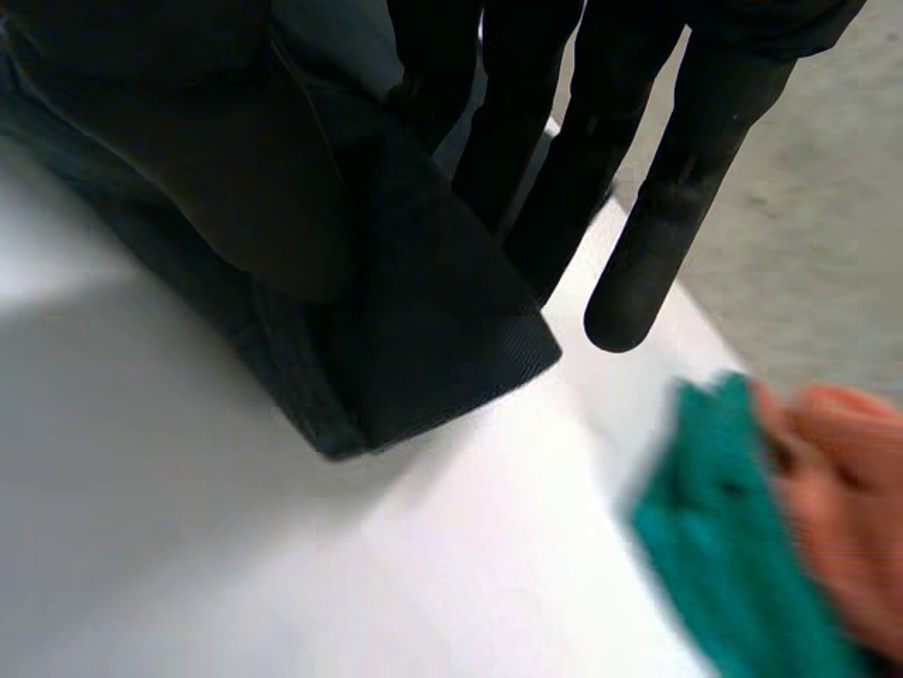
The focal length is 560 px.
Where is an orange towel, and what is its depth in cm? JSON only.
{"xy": [835, 437], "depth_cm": 24.8}
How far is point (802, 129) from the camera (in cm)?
52.2
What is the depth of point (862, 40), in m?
0.482
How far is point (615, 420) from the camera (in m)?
0.306
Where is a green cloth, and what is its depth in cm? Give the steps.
Location: (707, 521)
Edge pixels: (659, 576), (782, 525)
Span in pixels = sqrt((782 - 659)**2 + (576 - 525)**2) = 133 px
Physical span ~ 5.5 cm
Distance = focal length * physical span / span in pixels = 560 * 5.5 / 133 = 23.2 cm
